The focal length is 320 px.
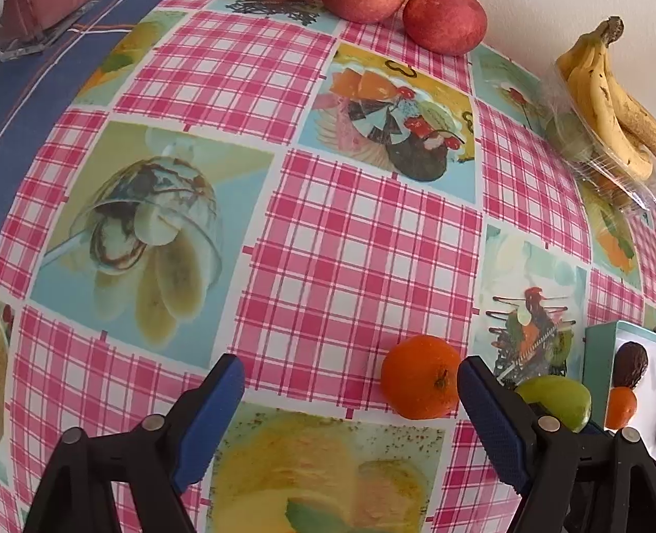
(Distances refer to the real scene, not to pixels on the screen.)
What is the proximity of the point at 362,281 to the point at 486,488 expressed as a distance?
14.9cm

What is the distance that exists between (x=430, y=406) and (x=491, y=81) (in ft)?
0.98

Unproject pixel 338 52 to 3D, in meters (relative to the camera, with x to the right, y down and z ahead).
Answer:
(0.005, -0.158, 0.196)

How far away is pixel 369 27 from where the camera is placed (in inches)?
8.87

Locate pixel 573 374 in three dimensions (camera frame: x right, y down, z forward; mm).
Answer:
(180, 80, 172)

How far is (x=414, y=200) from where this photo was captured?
17.4cm

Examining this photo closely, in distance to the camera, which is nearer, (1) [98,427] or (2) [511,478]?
(2) [511,478]

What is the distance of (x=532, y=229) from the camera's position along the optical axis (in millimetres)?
189

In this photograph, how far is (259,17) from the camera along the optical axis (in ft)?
0.64

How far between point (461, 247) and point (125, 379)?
192mm

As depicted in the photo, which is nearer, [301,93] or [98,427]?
[98,427]

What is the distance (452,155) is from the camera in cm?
19.0

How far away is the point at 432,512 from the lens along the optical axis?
129 mm

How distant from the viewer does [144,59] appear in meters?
0.16

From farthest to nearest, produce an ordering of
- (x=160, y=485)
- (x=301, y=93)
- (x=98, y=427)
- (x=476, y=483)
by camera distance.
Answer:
(x=301, y=93) > (x=476, y=483) > (x=98, y=427) > (x=160, y=485)

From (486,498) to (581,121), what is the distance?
0.952 feet

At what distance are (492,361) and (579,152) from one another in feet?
0.67

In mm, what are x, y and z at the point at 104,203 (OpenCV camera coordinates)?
(-121, -34, 138)

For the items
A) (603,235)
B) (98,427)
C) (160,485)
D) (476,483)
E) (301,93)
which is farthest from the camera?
(603,235)

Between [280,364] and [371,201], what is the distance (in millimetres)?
97

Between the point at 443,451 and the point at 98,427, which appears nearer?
the point at 98,427

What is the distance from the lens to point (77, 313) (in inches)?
4.75

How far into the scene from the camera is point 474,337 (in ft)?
0.53
